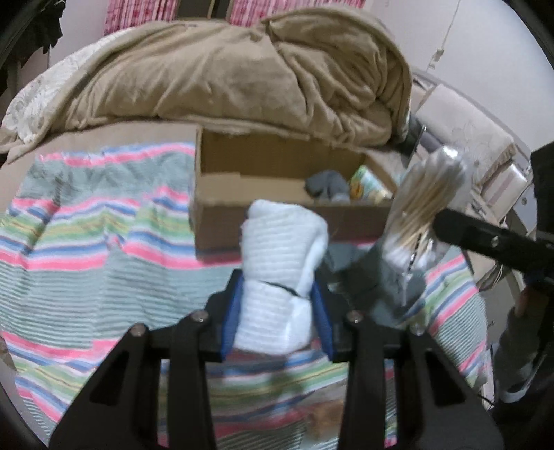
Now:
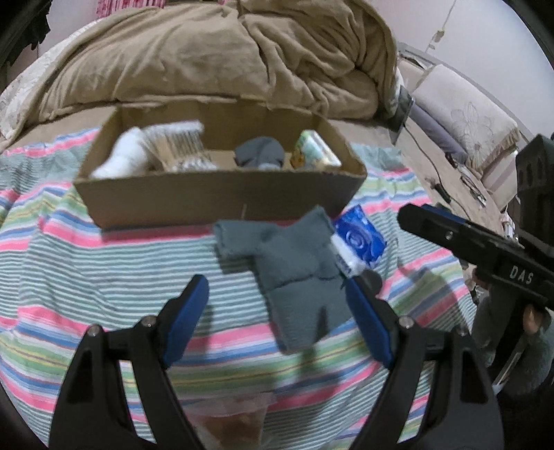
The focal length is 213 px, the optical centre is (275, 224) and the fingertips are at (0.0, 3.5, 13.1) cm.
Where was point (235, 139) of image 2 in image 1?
[304, 170]
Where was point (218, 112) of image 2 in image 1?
[293, 147]
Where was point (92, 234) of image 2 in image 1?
[185, 257]
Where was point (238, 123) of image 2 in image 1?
[308, 157]
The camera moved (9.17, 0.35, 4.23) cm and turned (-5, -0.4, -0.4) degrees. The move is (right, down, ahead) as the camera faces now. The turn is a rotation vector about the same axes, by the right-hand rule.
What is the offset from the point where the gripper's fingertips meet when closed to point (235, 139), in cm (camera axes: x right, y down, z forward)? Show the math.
Same point in image 1: (304, 170)
Lens distortion: small
Corrected for the turn = (304, 170) rotated by (5, 0.4, 0.4) degrees = (307, 150)
Shift in x = 307 - 235 = 72 px
Pixels from centre = 307 - 275 = 32 px
Depth = (focal length × move right - pixels from centre × move ahead) / shift = (213 × 9.17 - 32 × 4.23) / 72 = (1953.21 - 135.36) / 72 = 1817.85 / 72 = 25.2 cm
Right of the camera ≈ -5.0 cm
Down from the camera ≈ -10.8 cm
Offset = (right, down, depth) - fingertips = (-5.0, -10.8, 25.2) - (0.0, 3.5, 13.1) = (-5.0, -14.3, 12.1) cm
Would closing now pinch that exact spot? no
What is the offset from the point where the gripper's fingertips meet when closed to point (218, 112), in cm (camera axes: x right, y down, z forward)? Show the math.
Same point in image 1: (293, 147)
Lens distortion: too large to triangulate
Depth ≈ 21.2 cm
Right of the camera ≈ -6.4 cm
Down from the camera ≈ -12.6 cm
Offset = (right, down, depth) - fingertips = (-6.4, -12.6, 21.2) - (0.0, 3.5, 13.1) = (-6.4, -16.1, 8.1) cm
Would closing now pinch that exact spot? no
